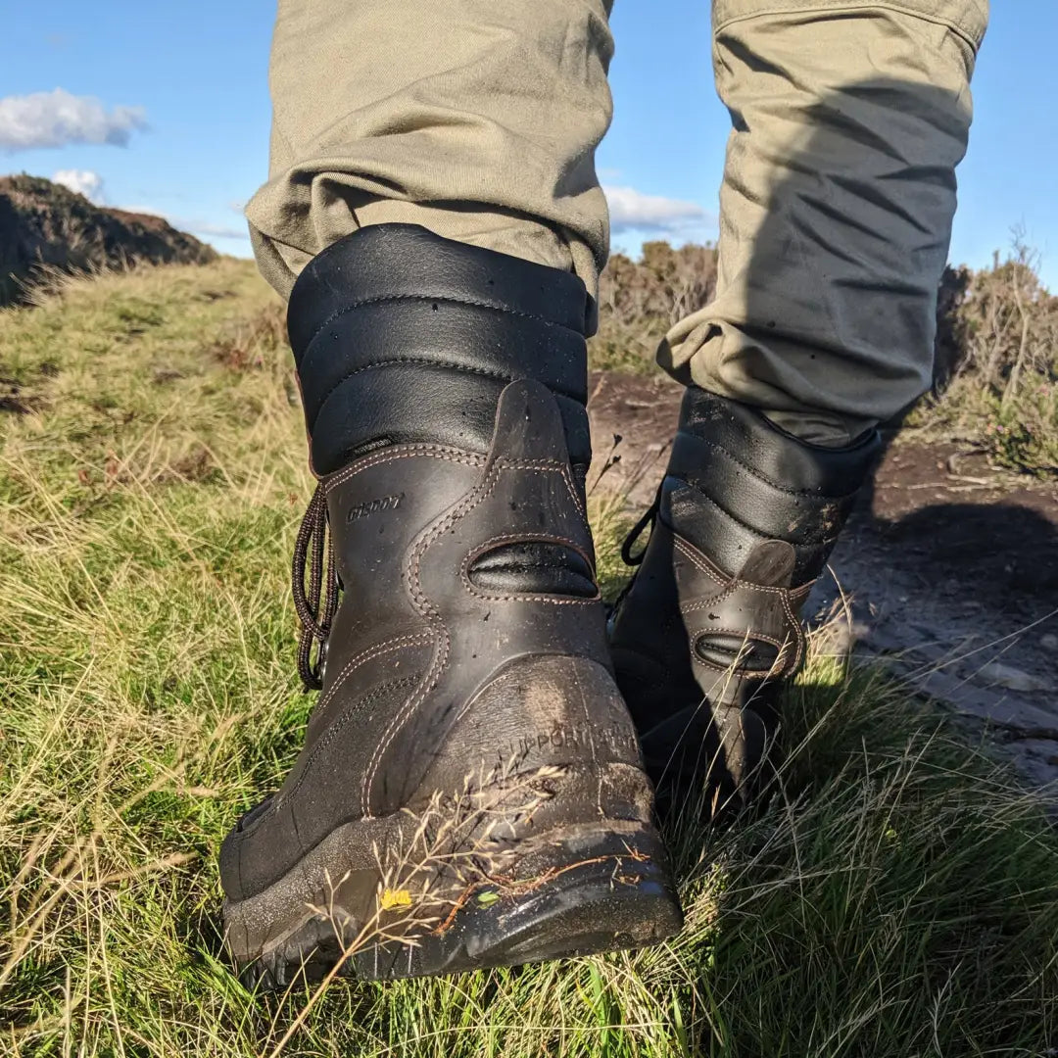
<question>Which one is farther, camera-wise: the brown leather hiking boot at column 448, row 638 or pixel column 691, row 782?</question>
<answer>Pixel column 691, row 782, I'd say.</answer>
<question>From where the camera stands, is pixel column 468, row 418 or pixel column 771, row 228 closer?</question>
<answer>Pixel column 468, row 418, by the look of it.</answer>
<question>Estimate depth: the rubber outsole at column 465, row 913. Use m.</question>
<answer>Depth: 0.411 metres.</answer>
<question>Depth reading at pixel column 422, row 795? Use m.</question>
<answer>Looks like 0.435 metres.</answer>
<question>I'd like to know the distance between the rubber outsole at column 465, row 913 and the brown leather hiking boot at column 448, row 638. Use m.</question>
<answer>Around 0.087 metres, point to point.</answer>
